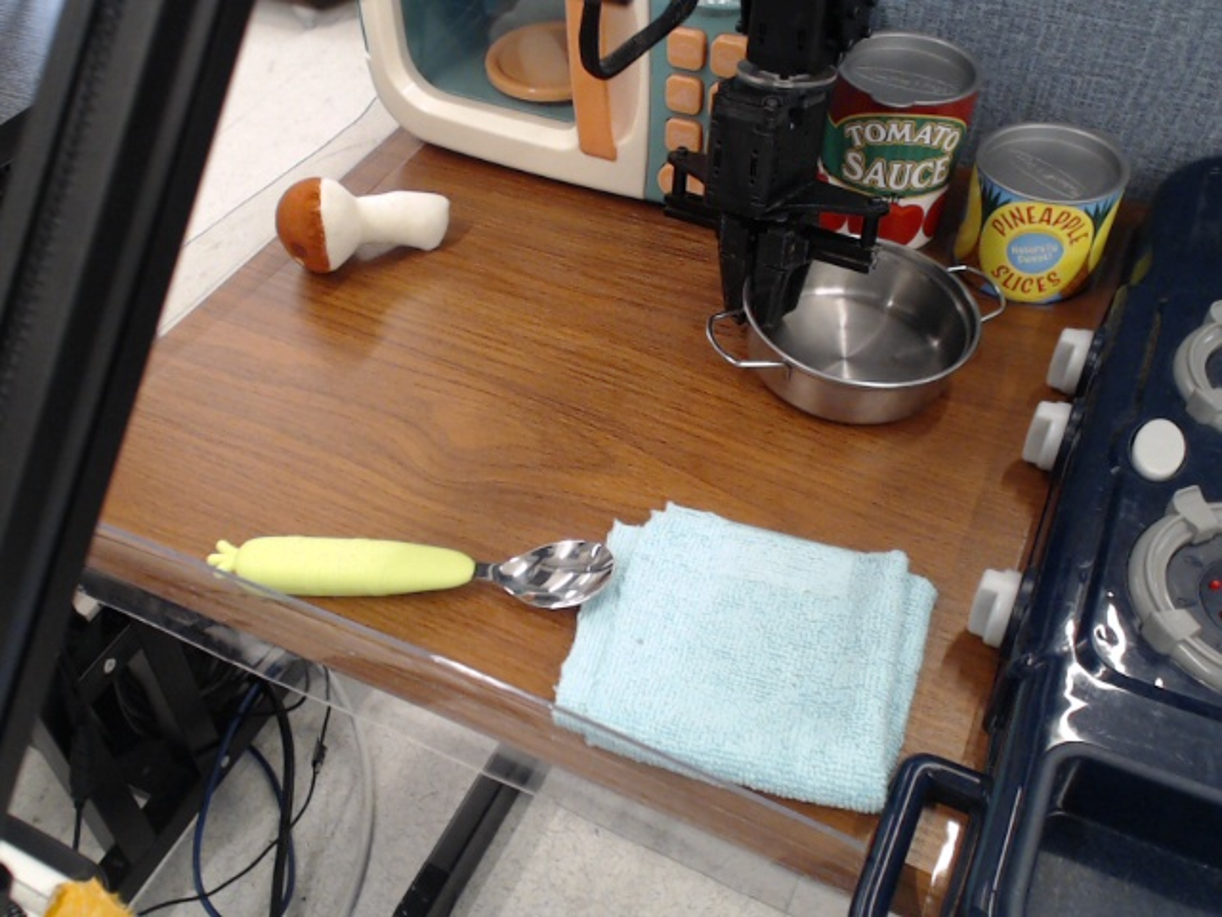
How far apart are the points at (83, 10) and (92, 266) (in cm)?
3.9
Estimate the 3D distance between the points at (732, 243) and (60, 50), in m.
0.354
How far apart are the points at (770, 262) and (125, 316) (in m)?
0.348
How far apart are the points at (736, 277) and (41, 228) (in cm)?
36.6
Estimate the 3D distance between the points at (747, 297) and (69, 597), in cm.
37.8
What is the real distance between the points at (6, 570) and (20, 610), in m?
0.008
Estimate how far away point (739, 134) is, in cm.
45.2
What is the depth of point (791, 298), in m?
0.525
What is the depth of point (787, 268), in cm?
49.2
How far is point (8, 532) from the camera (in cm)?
17.8
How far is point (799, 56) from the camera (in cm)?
45.1
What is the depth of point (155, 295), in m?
0.190
